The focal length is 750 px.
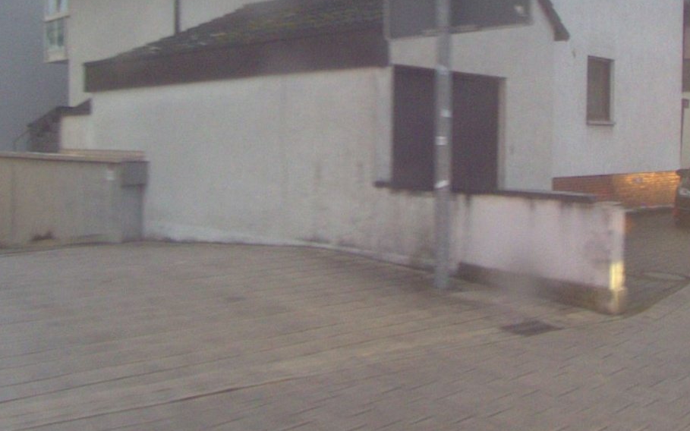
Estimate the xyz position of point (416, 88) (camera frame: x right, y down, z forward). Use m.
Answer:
(0.86, -1.49, 9.10)

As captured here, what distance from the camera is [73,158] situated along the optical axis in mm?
12465

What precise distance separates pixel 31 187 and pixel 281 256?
24.5ft

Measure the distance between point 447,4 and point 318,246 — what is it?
333 centimetres

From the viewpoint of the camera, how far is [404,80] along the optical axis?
29.4ft

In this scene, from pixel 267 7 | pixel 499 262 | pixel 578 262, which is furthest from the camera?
pixel 267 7

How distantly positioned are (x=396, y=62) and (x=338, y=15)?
127cm

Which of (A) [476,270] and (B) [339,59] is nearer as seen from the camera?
(A) [476,270]

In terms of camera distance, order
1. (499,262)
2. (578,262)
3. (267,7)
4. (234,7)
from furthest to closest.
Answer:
(234,7) → (267,7) → (499,262) → (578,262)

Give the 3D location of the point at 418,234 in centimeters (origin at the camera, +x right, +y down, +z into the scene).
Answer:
(78, 19, 820)

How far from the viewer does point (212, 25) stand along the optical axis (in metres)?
12.8

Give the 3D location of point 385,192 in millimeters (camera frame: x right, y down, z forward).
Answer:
(446, -254, 8472)

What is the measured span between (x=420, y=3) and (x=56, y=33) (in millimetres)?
16199

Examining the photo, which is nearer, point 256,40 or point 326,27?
point 326,27

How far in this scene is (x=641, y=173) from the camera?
56.5 ft

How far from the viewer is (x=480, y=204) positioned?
767 cm

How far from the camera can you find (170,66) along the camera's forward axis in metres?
10.9

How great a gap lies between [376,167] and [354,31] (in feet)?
4.99

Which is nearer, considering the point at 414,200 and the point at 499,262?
the point at 499,262

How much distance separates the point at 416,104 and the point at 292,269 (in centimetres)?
277

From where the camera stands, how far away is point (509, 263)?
24.5 ft

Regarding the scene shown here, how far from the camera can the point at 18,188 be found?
14.1 meters

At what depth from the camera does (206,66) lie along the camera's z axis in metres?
10.3
